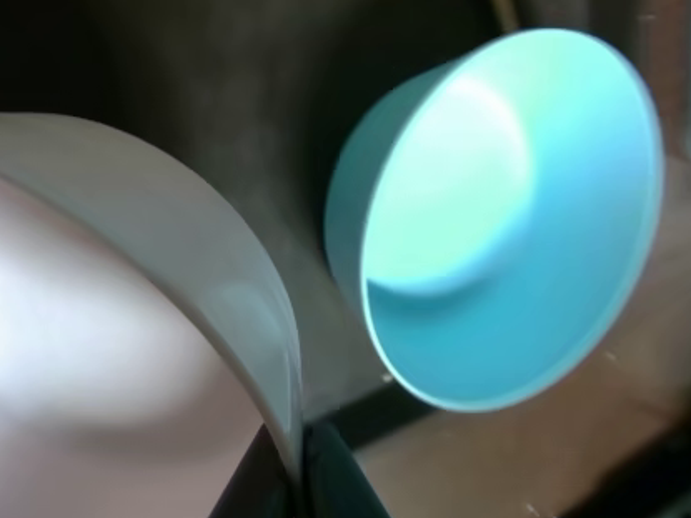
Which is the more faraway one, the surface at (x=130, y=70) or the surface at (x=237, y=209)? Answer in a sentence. The surface at (x=237, y=209) is the more distant one.
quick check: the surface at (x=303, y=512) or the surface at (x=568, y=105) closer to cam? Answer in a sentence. It's the surface at (x=303, y=512).
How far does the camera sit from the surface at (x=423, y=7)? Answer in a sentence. It's 185 mm away.
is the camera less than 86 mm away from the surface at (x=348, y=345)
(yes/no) No.
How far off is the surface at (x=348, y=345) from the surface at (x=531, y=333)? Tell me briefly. About 71 mm.
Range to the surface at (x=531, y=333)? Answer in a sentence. The depth is 217 mm.
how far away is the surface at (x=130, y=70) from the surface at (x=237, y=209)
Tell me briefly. Straight line: 52 mm.
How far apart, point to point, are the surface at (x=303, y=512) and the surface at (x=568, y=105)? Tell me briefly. Approximately 174 mm.
